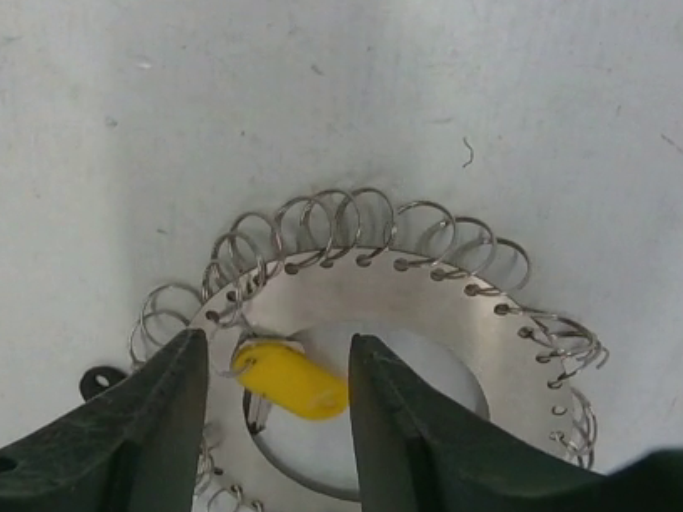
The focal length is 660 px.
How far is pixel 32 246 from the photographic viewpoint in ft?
0.704

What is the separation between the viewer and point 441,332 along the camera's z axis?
214mm

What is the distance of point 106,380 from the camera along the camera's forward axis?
239 mm

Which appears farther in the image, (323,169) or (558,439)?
(558,439)

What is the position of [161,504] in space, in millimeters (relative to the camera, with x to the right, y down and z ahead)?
(-26, 36, 94)

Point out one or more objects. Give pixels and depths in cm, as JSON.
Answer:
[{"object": "yellow key", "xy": [290, 378], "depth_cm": 22.7}]

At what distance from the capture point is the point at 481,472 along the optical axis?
0.071 metres

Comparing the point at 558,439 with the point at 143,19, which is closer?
the point at 143,19

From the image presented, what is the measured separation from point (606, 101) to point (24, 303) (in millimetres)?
200

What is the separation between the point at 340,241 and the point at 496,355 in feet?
0.205

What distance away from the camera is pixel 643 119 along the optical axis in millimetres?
197

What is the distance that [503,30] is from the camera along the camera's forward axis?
185 mm

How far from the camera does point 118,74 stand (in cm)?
19.0

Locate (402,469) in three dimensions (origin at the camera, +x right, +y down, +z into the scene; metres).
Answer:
(0.007, 0.026, 0.081)

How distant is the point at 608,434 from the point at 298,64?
174mm

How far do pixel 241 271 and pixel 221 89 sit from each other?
58 mm

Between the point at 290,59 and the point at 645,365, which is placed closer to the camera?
the point at 290,59

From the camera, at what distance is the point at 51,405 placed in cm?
24.5
